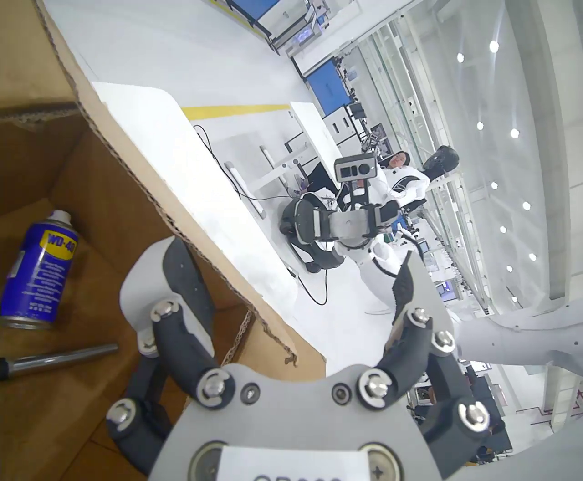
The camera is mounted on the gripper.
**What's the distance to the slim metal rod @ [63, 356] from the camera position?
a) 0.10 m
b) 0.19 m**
b

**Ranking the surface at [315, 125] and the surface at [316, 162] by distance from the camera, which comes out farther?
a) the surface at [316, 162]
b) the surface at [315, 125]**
a

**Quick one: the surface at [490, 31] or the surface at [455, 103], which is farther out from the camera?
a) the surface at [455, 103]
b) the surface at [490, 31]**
a

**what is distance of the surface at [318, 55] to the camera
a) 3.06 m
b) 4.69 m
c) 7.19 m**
b

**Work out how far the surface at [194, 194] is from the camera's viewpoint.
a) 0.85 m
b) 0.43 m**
b

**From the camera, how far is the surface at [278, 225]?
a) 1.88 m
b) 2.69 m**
a

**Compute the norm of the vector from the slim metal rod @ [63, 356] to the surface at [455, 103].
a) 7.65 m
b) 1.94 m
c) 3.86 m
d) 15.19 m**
a

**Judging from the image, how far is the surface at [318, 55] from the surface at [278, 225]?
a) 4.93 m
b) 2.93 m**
a

